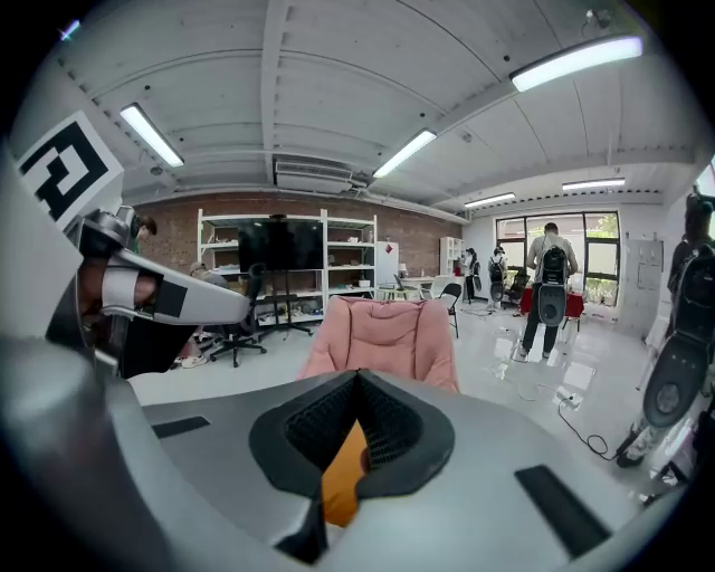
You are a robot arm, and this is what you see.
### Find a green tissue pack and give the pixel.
The camera can't see the green tissue pack from here.

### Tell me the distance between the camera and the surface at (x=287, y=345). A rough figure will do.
2.2 m

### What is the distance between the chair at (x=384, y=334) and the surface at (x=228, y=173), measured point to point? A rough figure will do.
3.8 m

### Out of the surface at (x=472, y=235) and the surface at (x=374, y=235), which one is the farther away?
the surface at (x=472, y=235)

